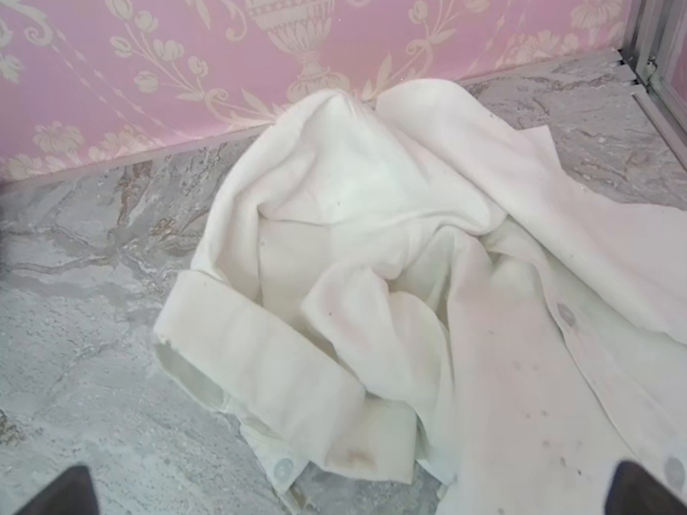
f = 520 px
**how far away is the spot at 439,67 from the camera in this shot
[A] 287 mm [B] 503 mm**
[B]

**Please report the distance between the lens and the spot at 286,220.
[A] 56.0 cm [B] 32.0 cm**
[B]

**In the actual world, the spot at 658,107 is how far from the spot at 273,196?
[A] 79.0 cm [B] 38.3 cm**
[B]

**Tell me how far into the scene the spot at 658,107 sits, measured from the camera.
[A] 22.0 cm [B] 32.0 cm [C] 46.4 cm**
[C]

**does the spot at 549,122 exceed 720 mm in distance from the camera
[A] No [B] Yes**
[A]

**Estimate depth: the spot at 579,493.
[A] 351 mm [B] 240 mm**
[B]

